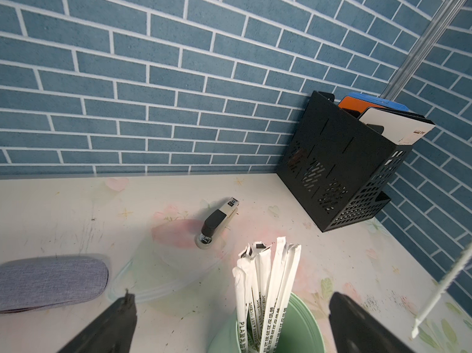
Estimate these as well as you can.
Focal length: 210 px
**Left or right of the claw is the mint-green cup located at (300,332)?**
right

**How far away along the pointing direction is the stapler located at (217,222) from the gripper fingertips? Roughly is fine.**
about 11 inches

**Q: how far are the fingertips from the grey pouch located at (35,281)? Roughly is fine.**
about 14 inches

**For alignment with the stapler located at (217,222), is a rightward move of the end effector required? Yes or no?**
no

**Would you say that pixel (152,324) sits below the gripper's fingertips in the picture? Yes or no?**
yes

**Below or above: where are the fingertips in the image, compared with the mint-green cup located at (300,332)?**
above

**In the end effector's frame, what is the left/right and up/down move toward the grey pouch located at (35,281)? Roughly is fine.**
left: 11 inches, then down: 7 inches

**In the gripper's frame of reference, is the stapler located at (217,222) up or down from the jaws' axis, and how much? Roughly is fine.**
down: 7 inches

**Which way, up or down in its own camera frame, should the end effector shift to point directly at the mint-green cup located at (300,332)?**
down

